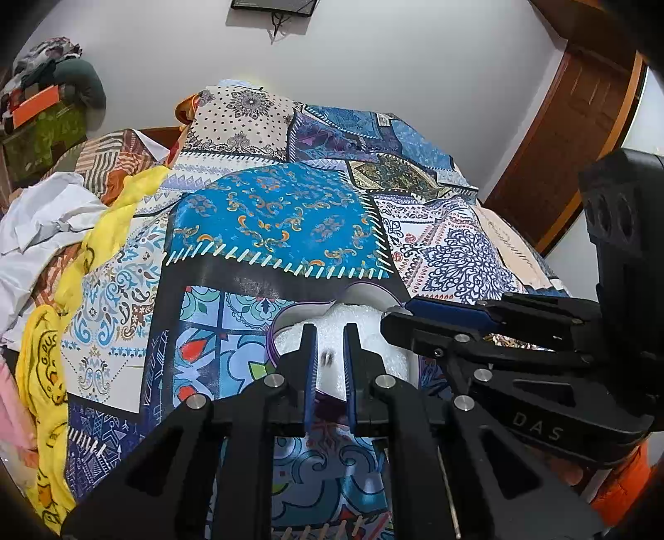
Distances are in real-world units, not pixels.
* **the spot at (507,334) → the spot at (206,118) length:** 59.1 centimetres.
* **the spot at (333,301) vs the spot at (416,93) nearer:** The spot at (333,301).
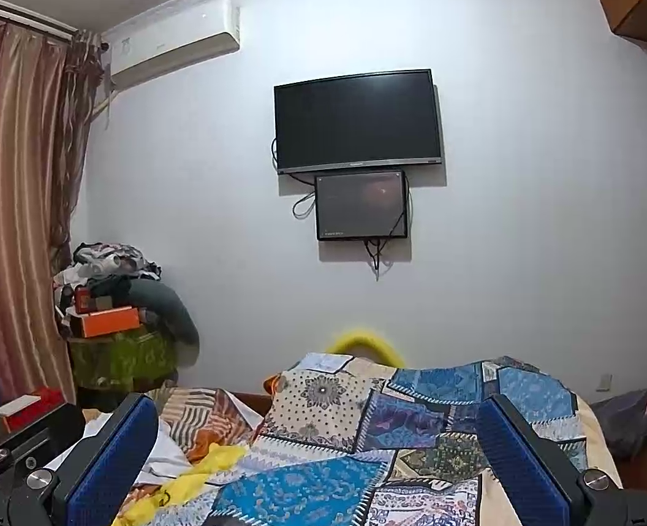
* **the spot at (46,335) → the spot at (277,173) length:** 142.8 centimetres.
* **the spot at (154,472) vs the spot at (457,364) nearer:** The spot at (154,472).
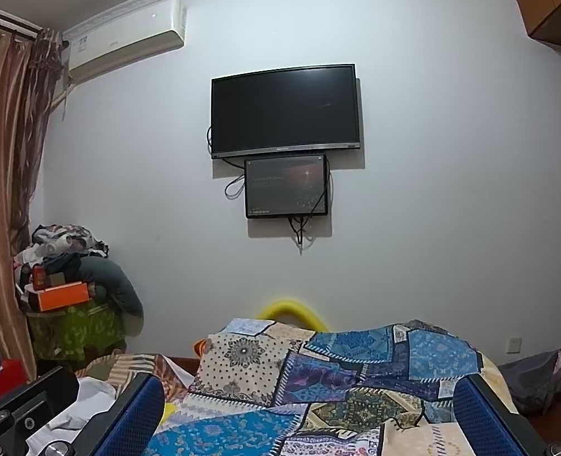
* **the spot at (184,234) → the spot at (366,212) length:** 95.3 centimetres.
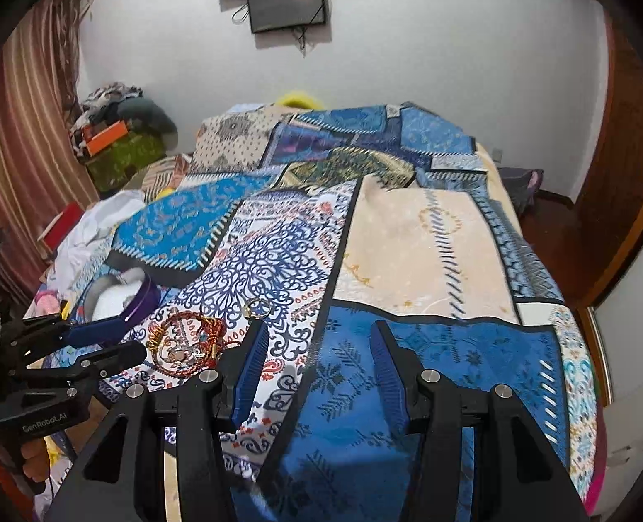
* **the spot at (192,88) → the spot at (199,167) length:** 114.2 centimetres.
